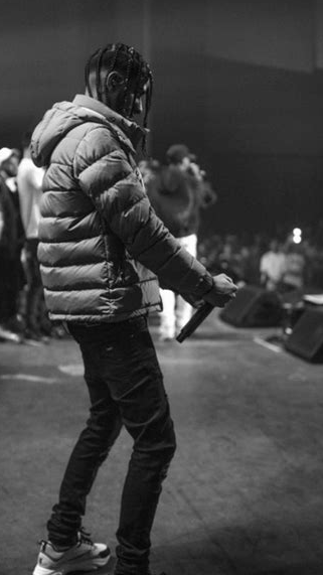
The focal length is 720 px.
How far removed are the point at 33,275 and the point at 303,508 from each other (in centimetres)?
408

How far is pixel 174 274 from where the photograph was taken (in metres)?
2.11

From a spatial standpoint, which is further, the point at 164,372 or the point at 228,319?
the point at 228,319

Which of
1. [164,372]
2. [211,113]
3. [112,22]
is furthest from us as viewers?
[211,113]

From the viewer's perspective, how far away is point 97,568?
261 centimetres

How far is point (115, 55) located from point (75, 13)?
29.9ft

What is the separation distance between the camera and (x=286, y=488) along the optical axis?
3.39 m

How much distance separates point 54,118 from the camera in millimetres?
2188

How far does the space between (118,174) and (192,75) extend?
37.5 ft

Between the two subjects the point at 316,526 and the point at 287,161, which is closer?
the point at 316,526

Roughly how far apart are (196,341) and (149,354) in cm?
494

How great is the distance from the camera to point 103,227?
2.13m

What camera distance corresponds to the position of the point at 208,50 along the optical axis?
1273 centimetres

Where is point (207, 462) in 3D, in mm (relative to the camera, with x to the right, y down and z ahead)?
(236, 891, 3727)

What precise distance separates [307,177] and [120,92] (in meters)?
12.6

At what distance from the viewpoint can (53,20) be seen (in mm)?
10370

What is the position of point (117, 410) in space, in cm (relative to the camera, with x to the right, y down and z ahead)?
(-15, 41, 242)

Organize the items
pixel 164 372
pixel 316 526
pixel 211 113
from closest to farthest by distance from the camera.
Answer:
pixel 316 526
pixel 164 372
pixel 211 113

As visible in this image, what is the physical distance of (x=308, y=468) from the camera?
3.67 meters

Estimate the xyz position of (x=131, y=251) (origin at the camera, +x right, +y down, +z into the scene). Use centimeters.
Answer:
(-9, -11, 210)

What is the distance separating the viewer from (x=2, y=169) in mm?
7118

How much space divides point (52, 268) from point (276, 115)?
12591 mm

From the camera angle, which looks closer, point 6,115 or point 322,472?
point 322,472
